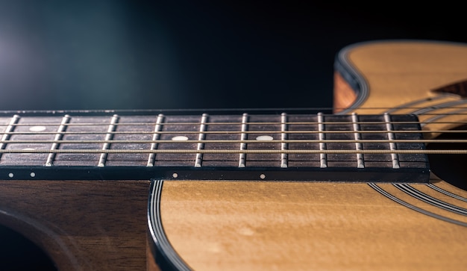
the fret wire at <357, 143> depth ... 31.6 centimetres
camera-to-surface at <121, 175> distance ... 30.7 centimetres
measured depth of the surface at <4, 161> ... 31.0 centimetres
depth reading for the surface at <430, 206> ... 29.7 centimetres
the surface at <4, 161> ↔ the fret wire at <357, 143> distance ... 13.5 centimetres
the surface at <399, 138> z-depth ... 31.9 centimetres
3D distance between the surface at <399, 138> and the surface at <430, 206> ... 3.4 centimetres
